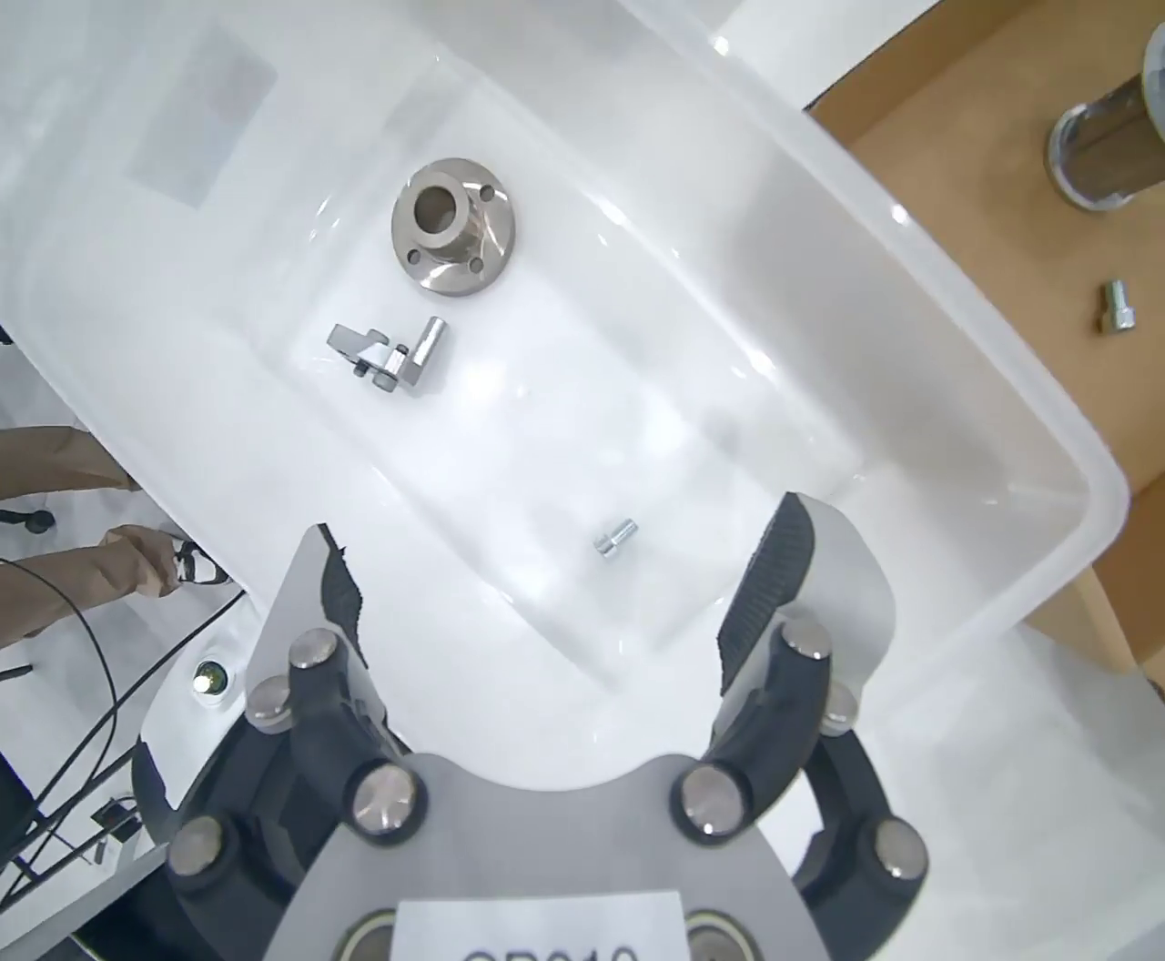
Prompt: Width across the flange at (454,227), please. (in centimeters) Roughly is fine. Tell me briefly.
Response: In reality, the flange at (454,227) is 6 centimeters wide.

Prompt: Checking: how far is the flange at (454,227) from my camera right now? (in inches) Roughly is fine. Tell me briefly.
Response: The flange at (454,227) appears at a camera distance of 7 inches.

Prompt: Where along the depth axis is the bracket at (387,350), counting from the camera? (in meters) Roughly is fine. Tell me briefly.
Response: Looking through the camera, the bracket at (387,350) is about 0.20 meters away.

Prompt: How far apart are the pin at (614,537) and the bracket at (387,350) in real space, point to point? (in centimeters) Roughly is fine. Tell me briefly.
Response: Measured in 3D, the distance from the pin at (614,537) to the bracket at (387,350) is 14 centimeters.

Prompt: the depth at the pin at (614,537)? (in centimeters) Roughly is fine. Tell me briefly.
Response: Relative to the camera, the pin at (614,537) sits at a depth of 22 centimeters.

